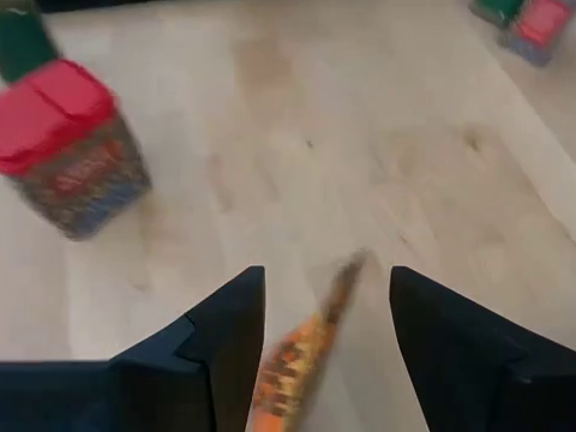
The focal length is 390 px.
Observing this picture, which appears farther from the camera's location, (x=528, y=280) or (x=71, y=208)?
(x=528, y=280)

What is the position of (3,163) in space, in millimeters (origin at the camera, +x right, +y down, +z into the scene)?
(-128, -23, 175)

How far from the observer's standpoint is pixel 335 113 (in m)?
0.31

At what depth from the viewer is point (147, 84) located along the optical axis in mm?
310

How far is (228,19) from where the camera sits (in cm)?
35.4

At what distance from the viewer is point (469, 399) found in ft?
0.22

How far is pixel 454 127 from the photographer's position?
0.31m

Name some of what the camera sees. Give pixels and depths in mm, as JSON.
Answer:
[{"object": "sachet", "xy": [298, 353], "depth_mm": 220}, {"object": "red box", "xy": [59, 151], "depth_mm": 190}]

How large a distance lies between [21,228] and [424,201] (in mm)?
267

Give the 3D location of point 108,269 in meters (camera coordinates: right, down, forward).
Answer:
(-0.109, 0.032, 0.236)

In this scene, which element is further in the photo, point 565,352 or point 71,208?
point 71,208

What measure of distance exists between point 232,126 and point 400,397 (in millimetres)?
215

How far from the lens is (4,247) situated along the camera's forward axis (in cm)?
23.8

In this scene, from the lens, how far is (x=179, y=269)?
0.24 m

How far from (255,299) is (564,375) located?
0.06 metres

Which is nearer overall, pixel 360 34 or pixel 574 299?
pixel 574 299

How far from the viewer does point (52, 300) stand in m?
0.23

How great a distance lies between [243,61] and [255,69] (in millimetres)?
13
